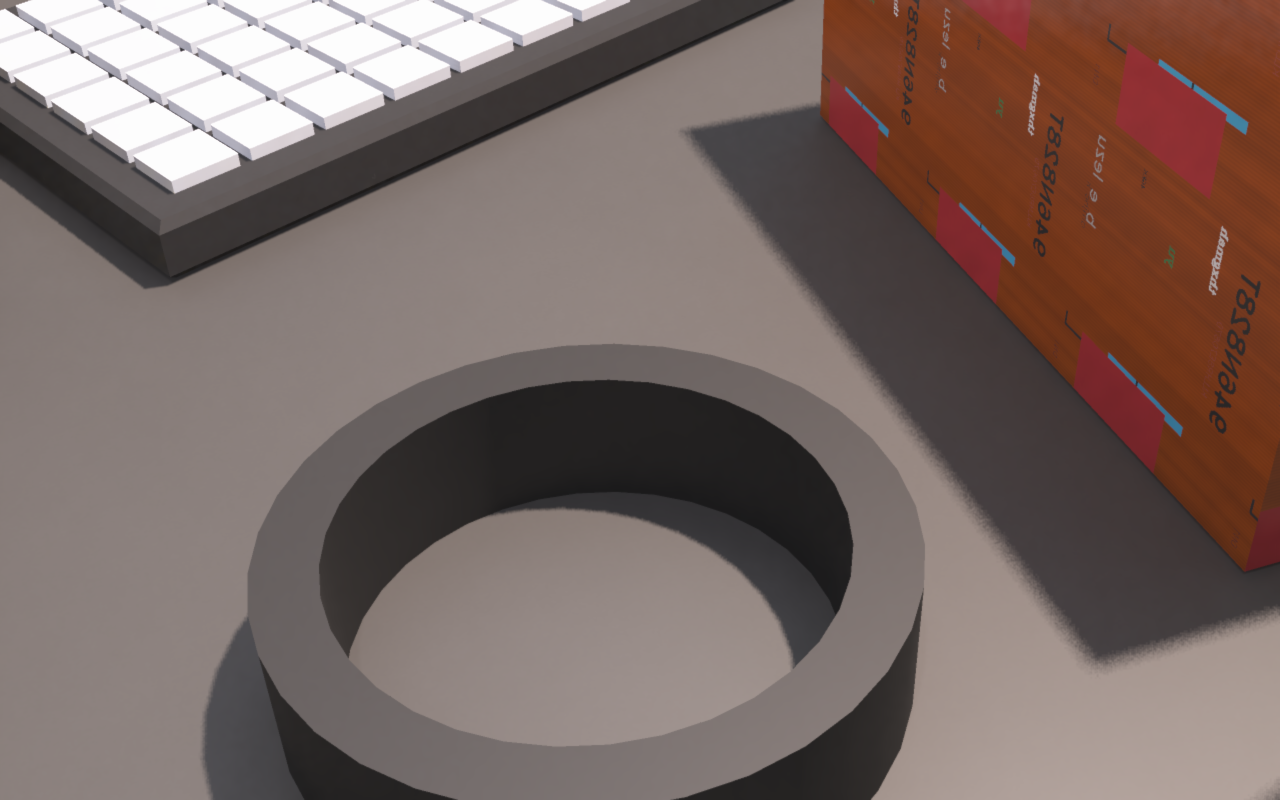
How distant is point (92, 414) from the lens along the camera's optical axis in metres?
0.295

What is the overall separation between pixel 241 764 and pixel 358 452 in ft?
0.162

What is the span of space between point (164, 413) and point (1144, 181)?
178 mm

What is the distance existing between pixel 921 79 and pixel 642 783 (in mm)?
178

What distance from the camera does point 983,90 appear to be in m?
0.296

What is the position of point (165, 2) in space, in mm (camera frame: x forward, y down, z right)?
(404, -101, -121)

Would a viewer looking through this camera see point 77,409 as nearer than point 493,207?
Yes

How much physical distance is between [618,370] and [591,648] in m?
0.046

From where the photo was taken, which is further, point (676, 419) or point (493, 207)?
point (493, 207)

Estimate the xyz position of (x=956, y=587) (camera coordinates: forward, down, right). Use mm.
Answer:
(250, 30, 50)

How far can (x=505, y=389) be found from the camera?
0.256 metres

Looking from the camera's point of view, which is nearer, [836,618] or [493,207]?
[836,618]

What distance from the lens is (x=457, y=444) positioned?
256 millimetres

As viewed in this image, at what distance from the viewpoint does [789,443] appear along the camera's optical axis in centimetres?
24.5

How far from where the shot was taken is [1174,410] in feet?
0.847

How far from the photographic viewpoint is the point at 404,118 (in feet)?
1.166

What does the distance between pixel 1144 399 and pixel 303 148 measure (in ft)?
0.605

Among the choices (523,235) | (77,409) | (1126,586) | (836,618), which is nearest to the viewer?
(836,618)

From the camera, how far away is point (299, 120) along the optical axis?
34.9 cm

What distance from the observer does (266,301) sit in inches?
12.72

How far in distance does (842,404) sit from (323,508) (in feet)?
0.330

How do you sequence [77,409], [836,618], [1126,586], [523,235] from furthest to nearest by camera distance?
1. [523,235]
2. [77,409]
3. [1126,586]
4. [836,618]

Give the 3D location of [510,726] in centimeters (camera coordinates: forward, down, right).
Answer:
(23.1, 4.8, -1.9)
